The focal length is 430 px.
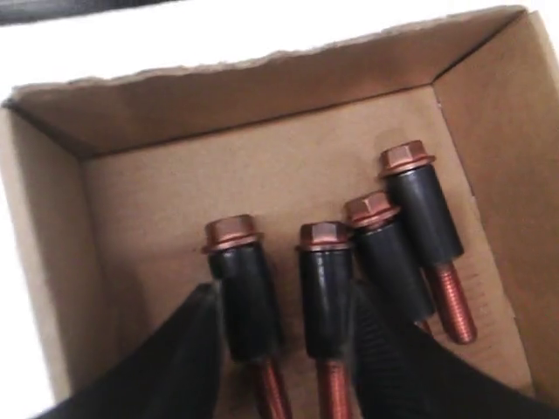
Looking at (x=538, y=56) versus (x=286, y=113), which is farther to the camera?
(x=286, y=113)

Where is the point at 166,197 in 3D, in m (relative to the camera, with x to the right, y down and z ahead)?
(-0.039, 0.002, 0.149)

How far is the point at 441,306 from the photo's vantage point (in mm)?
160

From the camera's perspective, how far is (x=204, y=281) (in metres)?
0.148

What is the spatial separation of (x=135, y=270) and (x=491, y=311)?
133 millimetres

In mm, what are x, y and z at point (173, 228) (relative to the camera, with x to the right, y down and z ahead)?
(-37, 13, 148)

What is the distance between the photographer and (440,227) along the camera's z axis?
6.02 inches

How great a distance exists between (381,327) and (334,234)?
0.060m

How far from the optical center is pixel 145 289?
144 millimetres

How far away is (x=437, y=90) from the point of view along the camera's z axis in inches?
7.11

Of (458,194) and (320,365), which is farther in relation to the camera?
(458,194)

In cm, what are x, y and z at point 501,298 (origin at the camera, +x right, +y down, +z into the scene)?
(8.5, 4.1, 16.8)

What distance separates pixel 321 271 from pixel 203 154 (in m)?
0.058

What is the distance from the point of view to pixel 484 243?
0.566 feet

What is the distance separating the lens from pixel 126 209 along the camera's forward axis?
0.147m

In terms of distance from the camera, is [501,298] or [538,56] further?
[501,298]

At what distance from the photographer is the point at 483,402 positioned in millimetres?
63

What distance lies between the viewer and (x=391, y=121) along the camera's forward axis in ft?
0.563

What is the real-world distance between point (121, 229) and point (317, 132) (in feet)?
0.257
